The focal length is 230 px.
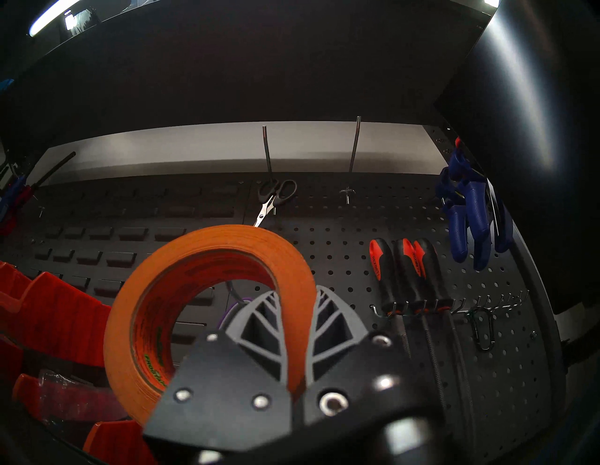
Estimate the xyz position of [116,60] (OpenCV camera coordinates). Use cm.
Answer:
(-40.9, -38.6, 40.4)

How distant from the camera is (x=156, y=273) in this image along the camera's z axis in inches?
5.25

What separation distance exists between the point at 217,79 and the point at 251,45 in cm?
10.8

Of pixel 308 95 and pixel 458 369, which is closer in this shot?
pixel 458 369

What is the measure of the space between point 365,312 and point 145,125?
686 millimetres

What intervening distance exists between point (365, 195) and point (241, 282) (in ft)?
0.861

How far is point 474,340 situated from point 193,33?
2.304 ft

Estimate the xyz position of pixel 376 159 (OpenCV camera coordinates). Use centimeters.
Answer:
(24.0, -21.4, 66.7)

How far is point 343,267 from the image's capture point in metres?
0.326

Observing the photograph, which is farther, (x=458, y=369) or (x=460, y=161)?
(x=460, y=161)

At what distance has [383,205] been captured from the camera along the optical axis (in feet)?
1.302

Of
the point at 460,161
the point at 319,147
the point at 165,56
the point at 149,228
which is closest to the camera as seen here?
the point at 460,161

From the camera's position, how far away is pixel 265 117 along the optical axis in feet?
1.816

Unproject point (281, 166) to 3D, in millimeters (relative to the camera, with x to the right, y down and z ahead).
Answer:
(-42, -181, 646)

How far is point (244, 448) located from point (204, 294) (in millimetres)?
290

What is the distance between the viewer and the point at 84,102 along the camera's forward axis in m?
0.473

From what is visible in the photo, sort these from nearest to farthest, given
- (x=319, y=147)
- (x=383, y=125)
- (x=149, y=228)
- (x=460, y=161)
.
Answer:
(x=460, y=161) < (x=149, y=228) < (x=319, y=147) < (x=383, y=125)

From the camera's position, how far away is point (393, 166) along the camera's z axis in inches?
25.52

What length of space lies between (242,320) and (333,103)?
1.831 feet

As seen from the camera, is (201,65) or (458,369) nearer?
(458,369)

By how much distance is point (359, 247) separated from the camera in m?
0.345

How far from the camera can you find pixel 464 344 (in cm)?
25.3

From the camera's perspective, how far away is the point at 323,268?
32.6 cm
